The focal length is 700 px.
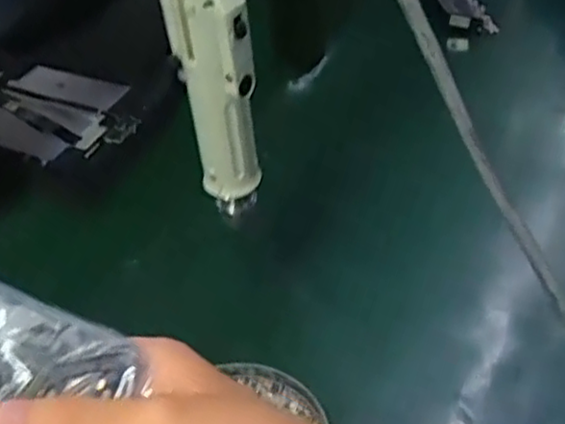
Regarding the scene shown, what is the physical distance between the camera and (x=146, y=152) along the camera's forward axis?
607mm

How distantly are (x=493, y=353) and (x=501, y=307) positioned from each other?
0.036 m

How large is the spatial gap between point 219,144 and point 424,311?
0.202 meters

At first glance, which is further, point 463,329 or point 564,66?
point 564,66

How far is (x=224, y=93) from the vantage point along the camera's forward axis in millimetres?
366

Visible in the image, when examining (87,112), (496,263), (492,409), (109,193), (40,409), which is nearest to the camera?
(40,409)

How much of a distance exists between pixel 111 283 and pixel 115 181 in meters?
0.091

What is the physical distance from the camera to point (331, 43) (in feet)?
2.515

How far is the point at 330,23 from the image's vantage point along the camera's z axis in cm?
76.1

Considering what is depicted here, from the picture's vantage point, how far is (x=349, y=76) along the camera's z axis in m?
0.780

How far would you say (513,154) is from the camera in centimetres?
70.0

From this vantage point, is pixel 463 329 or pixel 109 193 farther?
pixel 109 193

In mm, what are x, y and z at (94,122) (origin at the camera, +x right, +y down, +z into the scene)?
(-179, -85, 660)

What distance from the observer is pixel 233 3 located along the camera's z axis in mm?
335

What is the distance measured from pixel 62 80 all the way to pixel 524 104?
498 mm

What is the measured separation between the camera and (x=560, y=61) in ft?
2.784

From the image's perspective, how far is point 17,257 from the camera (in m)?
0.583

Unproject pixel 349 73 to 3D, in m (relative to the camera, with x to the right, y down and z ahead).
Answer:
(0.075, -0.156, 0.780)

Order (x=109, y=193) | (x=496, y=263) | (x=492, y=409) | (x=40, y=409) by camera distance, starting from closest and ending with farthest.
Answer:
(x=40, y=409), (x=492, y=409), (x=496, y=263), (x=109, y=193)

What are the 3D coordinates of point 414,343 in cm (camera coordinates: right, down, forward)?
(9.1, 9.1, 48.4)

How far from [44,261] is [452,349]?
0.329 m

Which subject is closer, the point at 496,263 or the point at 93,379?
the point at 93,379

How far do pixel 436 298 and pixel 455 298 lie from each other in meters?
0.013
